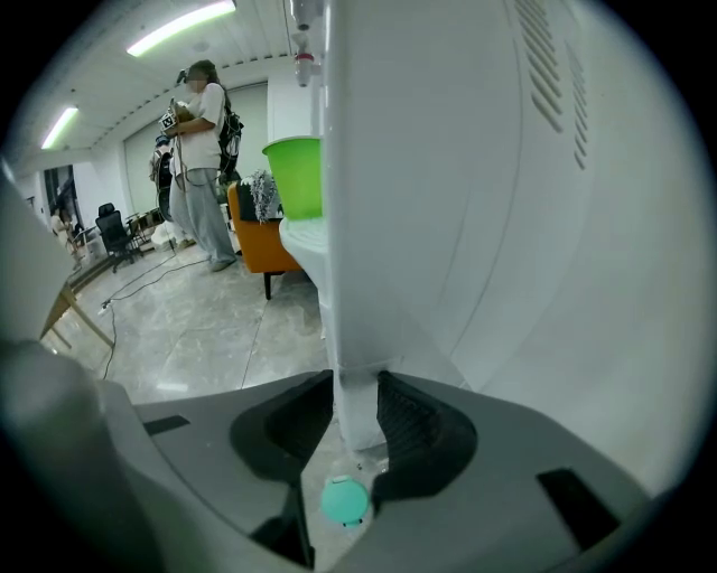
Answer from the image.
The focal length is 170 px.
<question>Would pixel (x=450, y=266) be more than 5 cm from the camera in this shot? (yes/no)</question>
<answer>Yes.</answer>
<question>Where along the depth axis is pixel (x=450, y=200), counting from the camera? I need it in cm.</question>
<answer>Approximately 6 cm.</answer>
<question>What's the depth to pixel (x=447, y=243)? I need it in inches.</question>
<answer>Approximately 3 in.</answer>
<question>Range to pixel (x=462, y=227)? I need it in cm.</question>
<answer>Approximately 7 cm.</answer>
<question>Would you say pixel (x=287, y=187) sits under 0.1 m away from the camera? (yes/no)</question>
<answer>No.</answer>
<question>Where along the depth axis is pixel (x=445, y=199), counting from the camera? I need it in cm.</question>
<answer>Approximately 6 cm.</answer>
